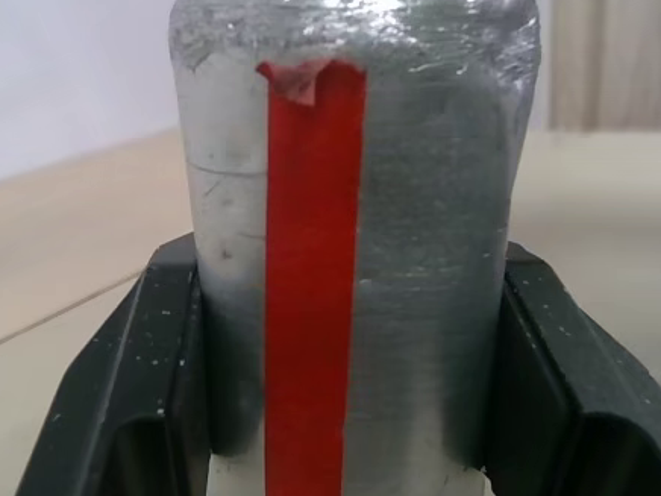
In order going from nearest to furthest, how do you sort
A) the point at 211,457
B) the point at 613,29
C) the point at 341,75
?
1. the point at 341,75
2. the point at 211,457
3. the point at 613,29

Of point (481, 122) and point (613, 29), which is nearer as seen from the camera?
point (481, 122)

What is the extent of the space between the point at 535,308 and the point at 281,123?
37mm

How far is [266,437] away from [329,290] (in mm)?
21

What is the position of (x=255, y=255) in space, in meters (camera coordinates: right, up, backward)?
(-0.008, -0.001, -0.065)

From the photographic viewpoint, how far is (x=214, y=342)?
2.90 inches

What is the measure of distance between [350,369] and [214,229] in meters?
0.02

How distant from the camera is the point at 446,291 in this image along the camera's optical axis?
0.07 m

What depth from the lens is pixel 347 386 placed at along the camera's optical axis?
0.223 ft

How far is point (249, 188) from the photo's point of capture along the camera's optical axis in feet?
0.20

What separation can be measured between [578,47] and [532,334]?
2.951 ft

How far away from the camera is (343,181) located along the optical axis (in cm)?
6.0

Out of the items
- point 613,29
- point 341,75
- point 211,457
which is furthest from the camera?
point 613,29

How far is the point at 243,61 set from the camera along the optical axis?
59 mm

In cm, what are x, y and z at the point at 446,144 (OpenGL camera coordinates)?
(1.2, 1.1, -6.1)

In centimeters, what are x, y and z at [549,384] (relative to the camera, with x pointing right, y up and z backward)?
(2.2, -1.4, -6.4)

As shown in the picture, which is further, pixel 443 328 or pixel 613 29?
pixel 613 29

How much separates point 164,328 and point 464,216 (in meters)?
0.04

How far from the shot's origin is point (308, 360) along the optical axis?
6.7cm

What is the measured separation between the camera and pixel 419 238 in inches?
2.49

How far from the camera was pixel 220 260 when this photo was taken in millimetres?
68
